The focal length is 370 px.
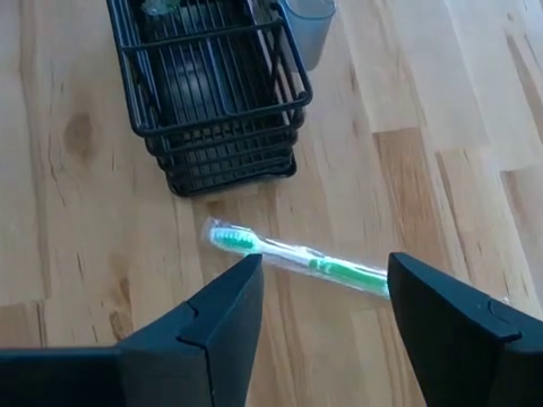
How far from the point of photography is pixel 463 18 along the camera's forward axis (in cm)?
28.8

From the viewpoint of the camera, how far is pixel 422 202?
250 mm

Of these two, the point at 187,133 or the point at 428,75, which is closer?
the point at 187,133

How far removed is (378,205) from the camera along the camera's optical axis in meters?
0.25

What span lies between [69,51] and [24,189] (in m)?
0.10

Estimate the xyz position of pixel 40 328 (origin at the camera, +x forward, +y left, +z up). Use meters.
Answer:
(0.221, 0.134, -0.073)

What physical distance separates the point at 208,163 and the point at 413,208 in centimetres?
14.3

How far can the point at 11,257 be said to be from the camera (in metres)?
0.23

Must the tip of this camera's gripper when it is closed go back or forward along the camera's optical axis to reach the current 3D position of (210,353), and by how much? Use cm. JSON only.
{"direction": "back", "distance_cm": 4.8}

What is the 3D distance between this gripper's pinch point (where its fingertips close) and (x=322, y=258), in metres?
0.13

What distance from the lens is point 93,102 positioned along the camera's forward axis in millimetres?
256

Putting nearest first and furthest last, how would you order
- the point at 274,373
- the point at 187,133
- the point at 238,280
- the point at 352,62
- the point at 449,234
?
the point at 238,280 < the point at 187,133 < the point at 274,373 < the point at 449,234 < the point at 352,62

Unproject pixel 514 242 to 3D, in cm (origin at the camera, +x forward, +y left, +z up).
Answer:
(24.6, -17.1, -2.8)

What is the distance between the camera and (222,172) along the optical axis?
0.22 m

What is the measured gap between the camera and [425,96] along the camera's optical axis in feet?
0.88

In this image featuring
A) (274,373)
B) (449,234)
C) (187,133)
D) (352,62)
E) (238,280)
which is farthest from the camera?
(352,62)

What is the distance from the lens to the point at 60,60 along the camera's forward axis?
0.26 metres

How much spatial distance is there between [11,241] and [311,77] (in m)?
0.22

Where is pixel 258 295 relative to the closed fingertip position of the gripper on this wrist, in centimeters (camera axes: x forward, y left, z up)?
(-1.5, 2.1, -0.4)

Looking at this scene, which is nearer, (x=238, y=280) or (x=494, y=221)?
(x=238, y=280)

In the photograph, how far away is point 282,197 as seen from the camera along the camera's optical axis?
0.25 metres

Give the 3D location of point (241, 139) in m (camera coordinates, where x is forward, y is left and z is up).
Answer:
(0.177, 0.014, 0.030)

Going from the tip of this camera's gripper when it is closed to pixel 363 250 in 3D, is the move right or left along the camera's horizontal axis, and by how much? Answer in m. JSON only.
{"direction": "right", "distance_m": 0.043}

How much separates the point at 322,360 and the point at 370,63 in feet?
0.70

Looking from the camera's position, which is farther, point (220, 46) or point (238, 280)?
point (220, 46)

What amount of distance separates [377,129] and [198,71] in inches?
5.20

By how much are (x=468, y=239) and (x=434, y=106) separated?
10.1 cm
